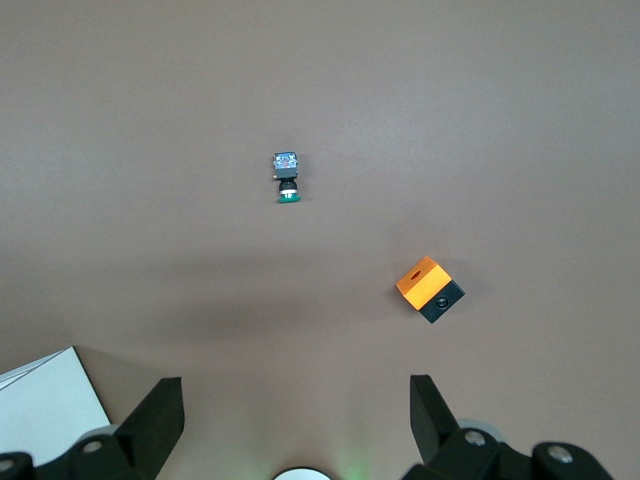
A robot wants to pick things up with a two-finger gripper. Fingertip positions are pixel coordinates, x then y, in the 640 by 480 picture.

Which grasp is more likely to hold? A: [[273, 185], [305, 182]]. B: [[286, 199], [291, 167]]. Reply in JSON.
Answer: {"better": "A", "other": "too_narrow"}

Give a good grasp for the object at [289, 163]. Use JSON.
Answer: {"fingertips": [[271, 179], [304, 176]]}

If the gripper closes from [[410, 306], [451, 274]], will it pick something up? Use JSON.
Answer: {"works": true}

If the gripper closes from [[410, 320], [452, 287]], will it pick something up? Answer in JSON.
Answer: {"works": false, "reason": "finger_hits_object"}

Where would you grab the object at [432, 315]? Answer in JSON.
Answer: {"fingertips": [[410, 307], [450, 271]]}

